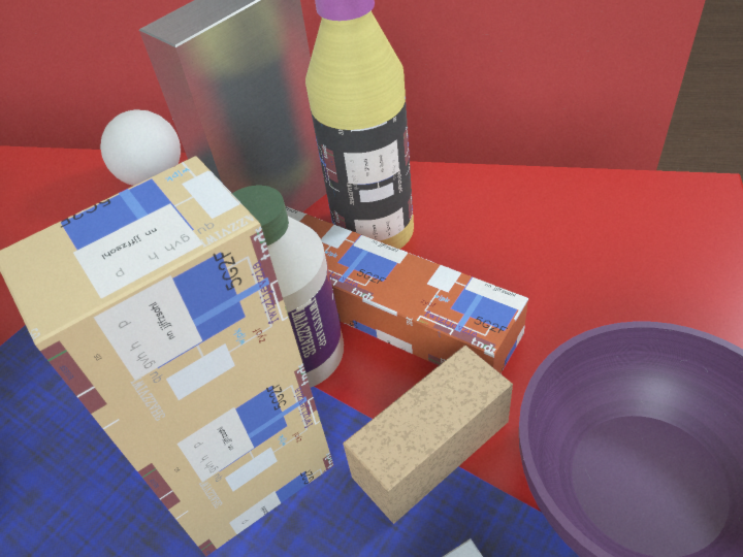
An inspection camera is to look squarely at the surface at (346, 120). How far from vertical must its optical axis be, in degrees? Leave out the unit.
90
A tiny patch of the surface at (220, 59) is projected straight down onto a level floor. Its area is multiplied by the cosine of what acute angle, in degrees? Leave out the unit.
90
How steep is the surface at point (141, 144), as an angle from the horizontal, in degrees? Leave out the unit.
52
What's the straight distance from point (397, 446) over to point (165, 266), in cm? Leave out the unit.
15.1
